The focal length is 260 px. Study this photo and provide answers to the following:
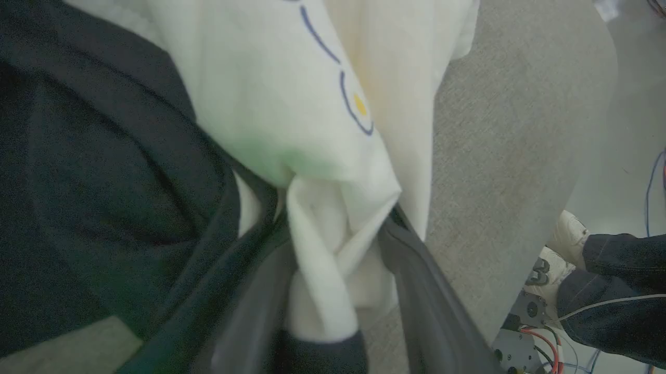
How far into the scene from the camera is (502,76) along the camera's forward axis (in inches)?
7.37

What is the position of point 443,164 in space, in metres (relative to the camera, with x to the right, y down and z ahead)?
(0.068, -0.008, 0.155)

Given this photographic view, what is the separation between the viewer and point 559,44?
22.2 centimetres

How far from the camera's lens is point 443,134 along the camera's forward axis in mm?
159

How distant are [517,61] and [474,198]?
123 millimetres

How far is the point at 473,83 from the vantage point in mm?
174

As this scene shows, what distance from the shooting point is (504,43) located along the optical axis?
194 millimetres

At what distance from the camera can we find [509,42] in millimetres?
194

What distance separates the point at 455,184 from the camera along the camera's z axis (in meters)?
0.154

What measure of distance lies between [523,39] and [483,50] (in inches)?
2.02

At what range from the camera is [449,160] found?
0.157m

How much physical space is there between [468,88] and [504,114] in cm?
3.3

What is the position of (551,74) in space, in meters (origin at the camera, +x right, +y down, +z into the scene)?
(0.188, -0.088, 0.211)

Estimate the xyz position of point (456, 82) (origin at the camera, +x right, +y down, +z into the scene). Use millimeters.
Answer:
(84, -64, 170)

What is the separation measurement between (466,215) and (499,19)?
162 millimetres

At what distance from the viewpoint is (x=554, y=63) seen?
21.5cm
